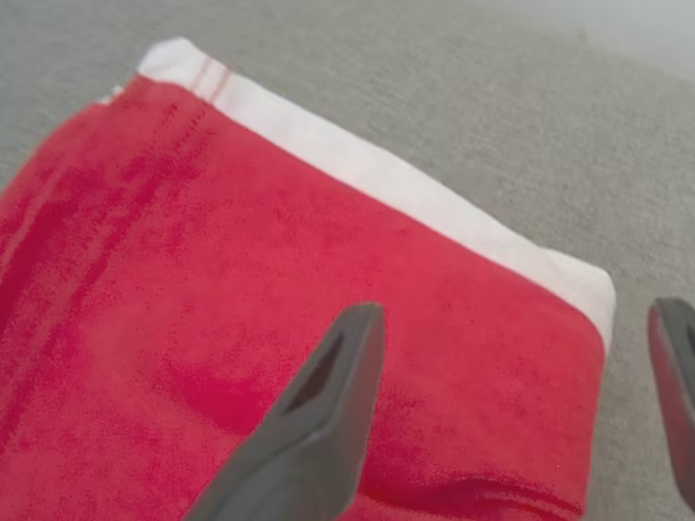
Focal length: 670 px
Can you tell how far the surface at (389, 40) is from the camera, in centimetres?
31.3 centimetres

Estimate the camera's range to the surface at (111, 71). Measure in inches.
11.9 inches

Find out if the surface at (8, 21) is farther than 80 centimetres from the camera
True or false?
false

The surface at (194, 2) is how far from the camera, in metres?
0.335 metres

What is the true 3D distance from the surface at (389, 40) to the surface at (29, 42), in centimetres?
14.4 centimetres

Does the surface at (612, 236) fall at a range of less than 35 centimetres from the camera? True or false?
true

